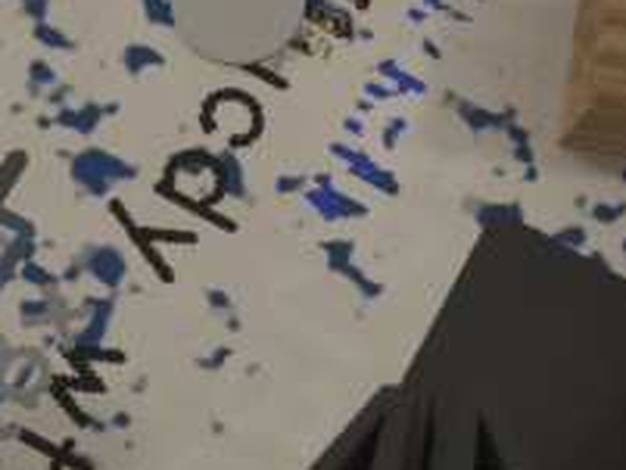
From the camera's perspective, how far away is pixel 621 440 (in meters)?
0.169

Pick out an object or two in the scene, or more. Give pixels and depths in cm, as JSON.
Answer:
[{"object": "coin", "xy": [238, 1], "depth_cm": 18.1}]

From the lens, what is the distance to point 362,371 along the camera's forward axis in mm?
174

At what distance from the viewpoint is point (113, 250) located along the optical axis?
0.589ft

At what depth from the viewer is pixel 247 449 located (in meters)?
0.174
